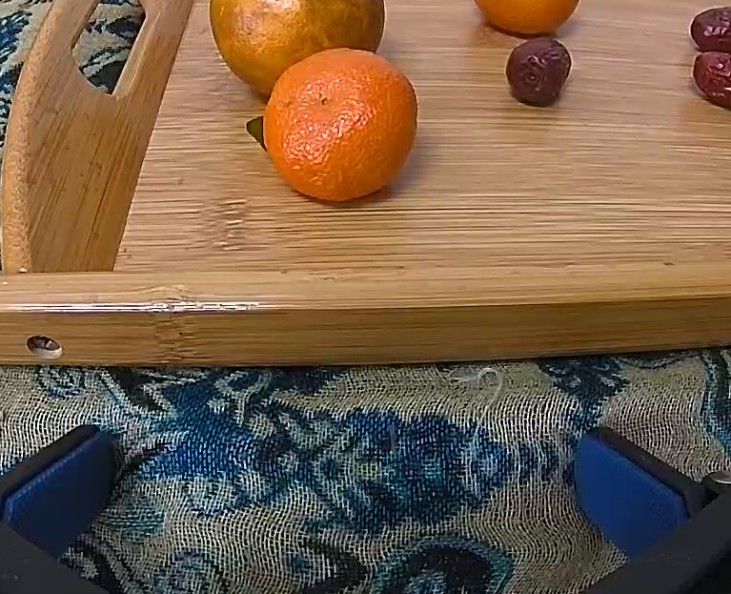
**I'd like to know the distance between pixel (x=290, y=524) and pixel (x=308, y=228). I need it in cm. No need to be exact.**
8 cm or so.

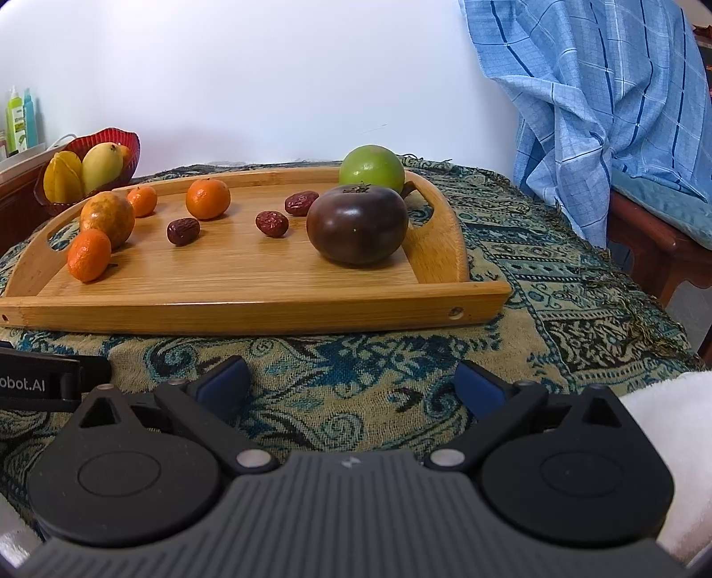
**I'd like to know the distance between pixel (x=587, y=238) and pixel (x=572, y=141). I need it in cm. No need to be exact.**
16 cm or so.

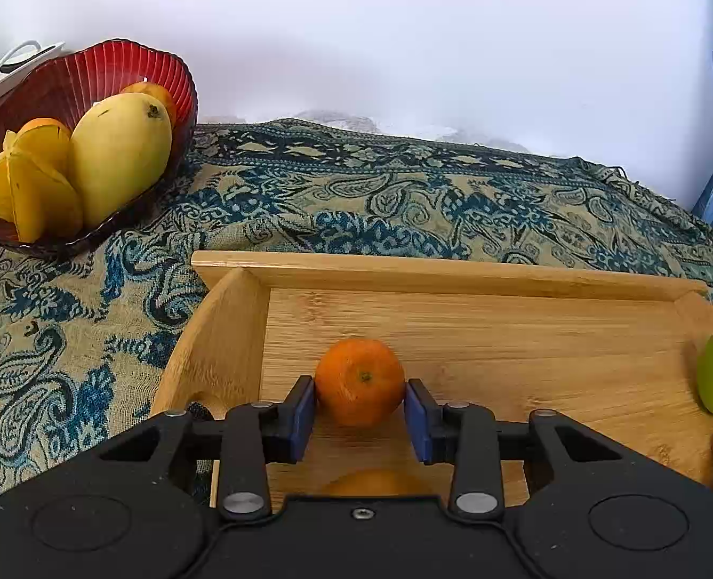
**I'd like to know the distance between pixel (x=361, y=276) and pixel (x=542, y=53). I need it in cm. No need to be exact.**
40 cm or so.

